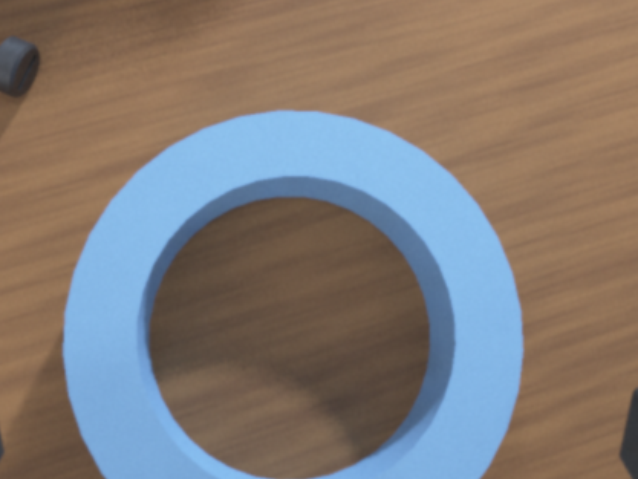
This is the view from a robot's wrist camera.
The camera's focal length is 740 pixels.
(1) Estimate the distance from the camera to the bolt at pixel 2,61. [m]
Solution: 0.187
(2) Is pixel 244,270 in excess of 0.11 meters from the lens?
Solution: yes
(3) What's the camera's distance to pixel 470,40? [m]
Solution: 0.218
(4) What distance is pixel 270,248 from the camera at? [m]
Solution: 0.202
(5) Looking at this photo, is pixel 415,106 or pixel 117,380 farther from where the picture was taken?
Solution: pixel 415,106
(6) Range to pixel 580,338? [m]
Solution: 0.208
